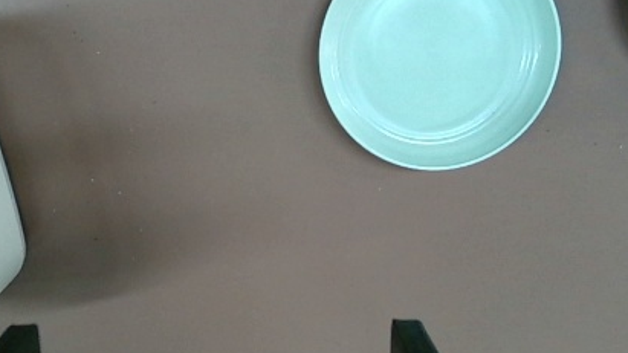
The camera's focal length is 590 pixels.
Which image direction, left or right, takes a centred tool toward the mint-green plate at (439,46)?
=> right
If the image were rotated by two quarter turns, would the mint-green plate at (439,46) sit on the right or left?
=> left
